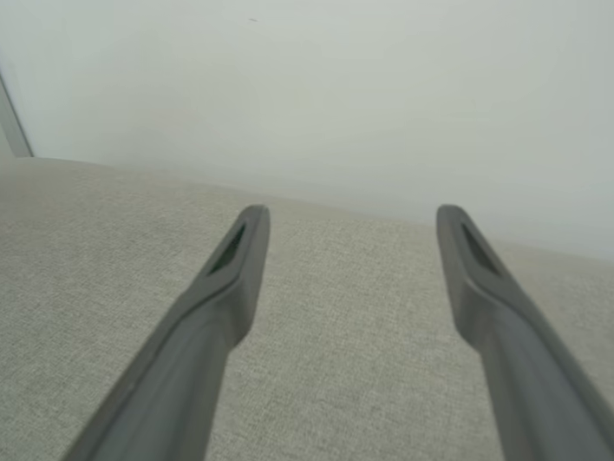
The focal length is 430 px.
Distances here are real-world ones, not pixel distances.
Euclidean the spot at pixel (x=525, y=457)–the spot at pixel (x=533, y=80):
45.0cm
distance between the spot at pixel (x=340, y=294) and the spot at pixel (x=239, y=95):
38.0cm
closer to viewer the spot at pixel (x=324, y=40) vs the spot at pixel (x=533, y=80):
the spot at pixel (x=533, y=80)
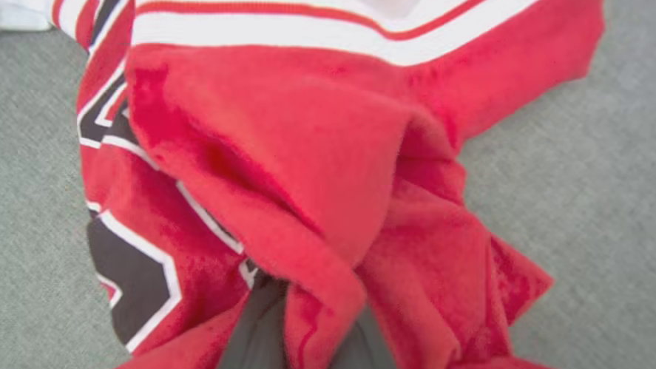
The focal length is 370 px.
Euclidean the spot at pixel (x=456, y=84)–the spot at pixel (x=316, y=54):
5.2cm
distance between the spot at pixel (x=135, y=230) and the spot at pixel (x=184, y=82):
3.9cm
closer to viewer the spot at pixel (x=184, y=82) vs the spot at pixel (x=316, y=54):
the spot at pixel (x=184, y=82)
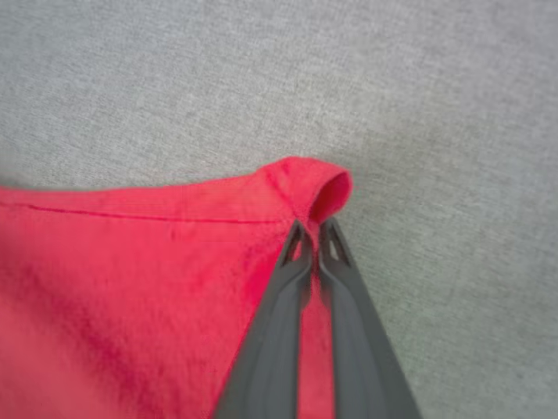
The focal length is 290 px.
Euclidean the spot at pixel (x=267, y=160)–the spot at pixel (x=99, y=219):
9.8cm
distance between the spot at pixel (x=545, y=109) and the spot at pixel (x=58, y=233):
26.3cm
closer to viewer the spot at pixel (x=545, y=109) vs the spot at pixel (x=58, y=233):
the spot at pixel (x=545, y=109)
